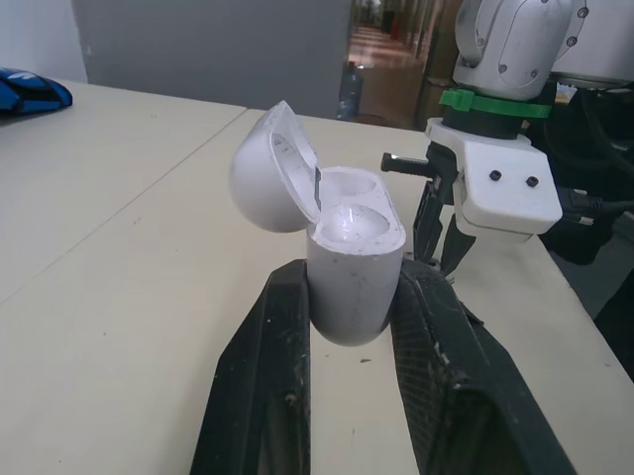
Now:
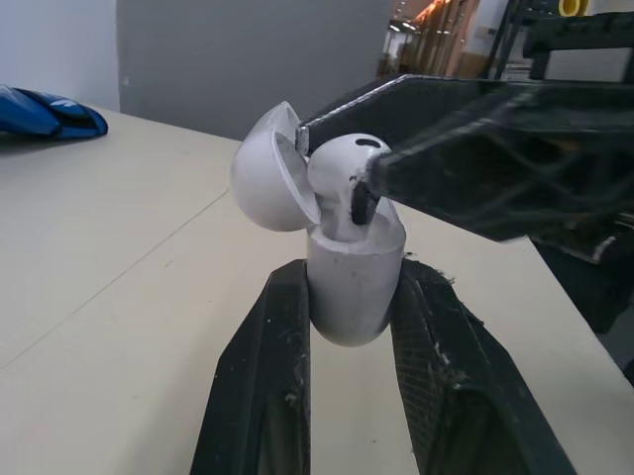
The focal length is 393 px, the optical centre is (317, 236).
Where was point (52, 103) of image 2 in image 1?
[9, 76]
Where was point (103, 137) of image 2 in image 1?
[68, 108]
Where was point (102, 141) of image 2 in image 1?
[67, 112]
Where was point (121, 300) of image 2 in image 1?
[89, 263]
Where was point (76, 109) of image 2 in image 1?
[36, 81]
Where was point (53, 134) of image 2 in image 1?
[15, 108]
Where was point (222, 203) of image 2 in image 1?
[191, 165]
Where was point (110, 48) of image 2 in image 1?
[66, 14]
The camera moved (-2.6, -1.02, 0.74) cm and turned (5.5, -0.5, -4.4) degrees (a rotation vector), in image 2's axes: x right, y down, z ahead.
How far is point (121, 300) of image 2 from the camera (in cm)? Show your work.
In image 1: (89, 263)
Lens distortion: small
Corrected for the turn = (89, 263) rotated by (-5.5, 0.5, 4.4) degrees = (89, 283)
Shift in x = 89 - 121 = -32 px
Pixels from centre = 89 - 317 = -228 px
Depth = (focal length · move right - pixels from centre · move ahead) / shift = (393 · (-2.6) - (-228) · 0.74) / (-32) = (-1021.8 - (-168.72)) / (-32) = -853.08 / (-32) = 26.7 cm
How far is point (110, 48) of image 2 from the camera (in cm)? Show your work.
In image 1: (66, 14)
Lens distortion: small
Corrected for the turn = (66, 14) rotated by (-5.5, 0.5, 4.4) degrees = (98, 45)
Shift in x = 98 - 110 = -12 px
Pixels from centre = 98 - 317 = -219 px
Depth = (focal length · move right - pixels from centre · move ahead) / shift = (393 · (-2.6) - (-219) · 0.74) / (-12) = (-1021.8 - (-162.06)) / (-12) = -859.74 / (-12) = 71.6 cm
